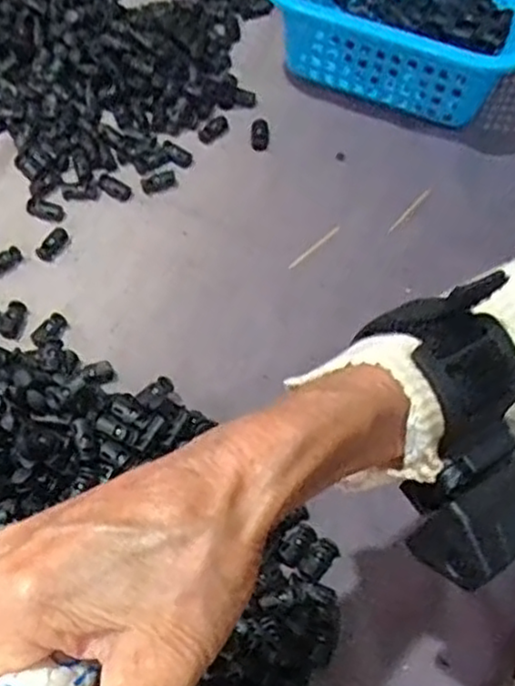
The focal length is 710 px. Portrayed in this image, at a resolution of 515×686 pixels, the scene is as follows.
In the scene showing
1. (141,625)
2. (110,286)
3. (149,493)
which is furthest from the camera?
(110,286)

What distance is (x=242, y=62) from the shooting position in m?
0.699

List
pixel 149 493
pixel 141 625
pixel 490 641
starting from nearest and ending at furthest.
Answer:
pixel 141 625 < pixel 149 493 < pixel 490 641

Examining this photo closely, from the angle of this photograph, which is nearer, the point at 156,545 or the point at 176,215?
the point at 156,545

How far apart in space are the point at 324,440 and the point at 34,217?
1.363 ft

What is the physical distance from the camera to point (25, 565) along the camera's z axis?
17.9cm

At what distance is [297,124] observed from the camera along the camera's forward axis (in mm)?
660

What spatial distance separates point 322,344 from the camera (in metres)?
0.533

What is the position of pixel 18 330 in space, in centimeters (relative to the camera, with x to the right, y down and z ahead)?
(-16.9, -0.7, 50.3)

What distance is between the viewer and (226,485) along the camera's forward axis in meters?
0.202

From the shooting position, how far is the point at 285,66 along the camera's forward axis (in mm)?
696

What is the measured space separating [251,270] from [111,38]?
0.810 feet

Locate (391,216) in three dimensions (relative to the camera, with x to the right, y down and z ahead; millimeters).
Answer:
(104, -94, 605)

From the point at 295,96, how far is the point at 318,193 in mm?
121

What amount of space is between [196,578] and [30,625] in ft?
0.148

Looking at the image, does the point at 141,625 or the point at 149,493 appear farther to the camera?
the point at 149,493

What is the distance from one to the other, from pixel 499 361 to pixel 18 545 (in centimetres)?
17.0

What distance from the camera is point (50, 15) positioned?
66.6 centimetres

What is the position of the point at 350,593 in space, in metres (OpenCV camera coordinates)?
(0.057, 0.151, 0.416)

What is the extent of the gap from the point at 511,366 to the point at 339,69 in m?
0.473

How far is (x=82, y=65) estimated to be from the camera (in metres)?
0.647

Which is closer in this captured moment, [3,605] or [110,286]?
[3,605]

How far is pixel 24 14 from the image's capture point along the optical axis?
667mm
